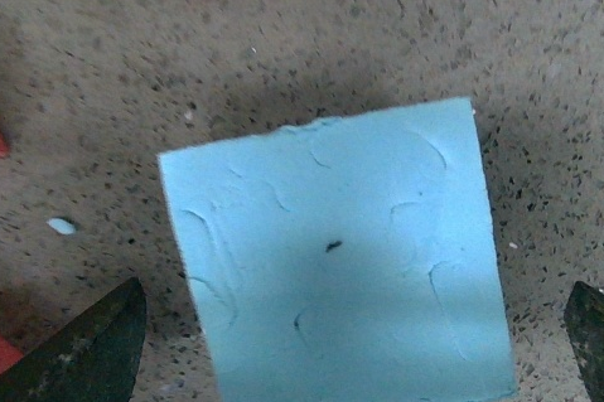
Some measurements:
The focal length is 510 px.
Compute the displacement from the fingertips to the blue block at 338,269 in the end-effector frame. I need it in centimeters. Answer in a sentence.
Answer:
To touch the blue block at 338,269, the robot must shift its gripper 0.4 centimeters left, 1.1 centimeters up and 0.5 centimeters back.
